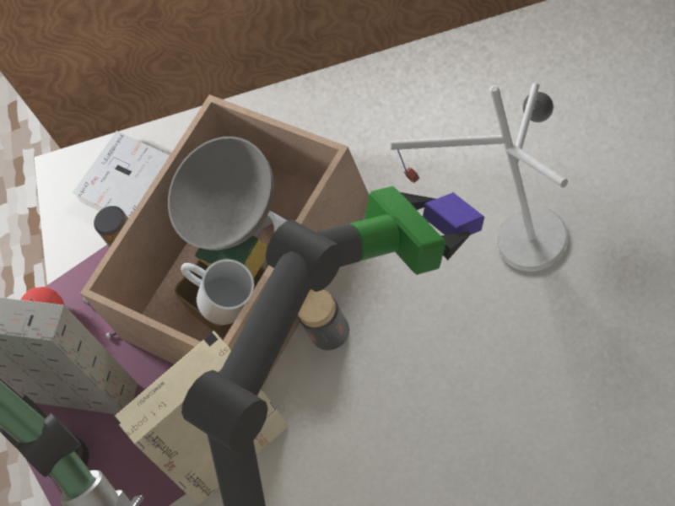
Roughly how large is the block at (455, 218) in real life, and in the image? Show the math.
Physical size ~ 6.9 cm
Edge pixels: (432, 201), (474, 233)
Size in pixels = sqrt((474 - 432)**2 + (233 - 201)**2) = 53 px
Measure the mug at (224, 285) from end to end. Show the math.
Physical size ~ 8.5 cm
Edge pixels: (197, 298), (250, 274)
Size in pixels = sqrt((250 - 197)**2 + (298 - 274)**2) = 58 px
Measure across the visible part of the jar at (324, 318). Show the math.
Physical size ~ 6.0 cm
Edge pixels: (305, 330), (340, 309)
Size in pixels = sqrt((340 - 305)**2 + (330 - 309)**2) = 41 px
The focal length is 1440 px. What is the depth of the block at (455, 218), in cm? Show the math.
Distance = focal length * physical size / size in pixels = 1440 * 6.9 / 53 = 187.5 cm
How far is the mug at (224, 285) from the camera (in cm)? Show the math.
Distance = focal length * physical size / size in pixels = 1440 * 8.5 / 58 = 211.0 cm
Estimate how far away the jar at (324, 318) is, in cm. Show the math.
Distance = focal length * physical size / size in pixels = 1440 * 6.0 / 41 = 210.7 cm
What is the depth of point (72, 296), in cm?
236.8
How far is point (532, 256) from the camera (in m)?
2.190
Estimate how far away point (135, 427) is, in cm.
192.4
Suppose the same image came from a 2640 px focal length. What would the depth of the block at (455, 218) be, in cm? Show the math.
Distance = focal length * physical size / size in pixels = 2640 * 6.9 / 53 = 343.7 cm
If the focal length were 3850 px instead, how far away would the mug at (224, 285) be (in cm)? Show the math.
Distance = focal length * physical size / size in pixels = 3850 * 8.5 / 58 = 564.2 cm
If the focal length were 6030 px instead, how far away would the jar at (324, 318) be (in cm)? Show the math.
Distance = focal length * physical size / size in pixels = 6030 * 6.0 / 41 = 882.4 cm
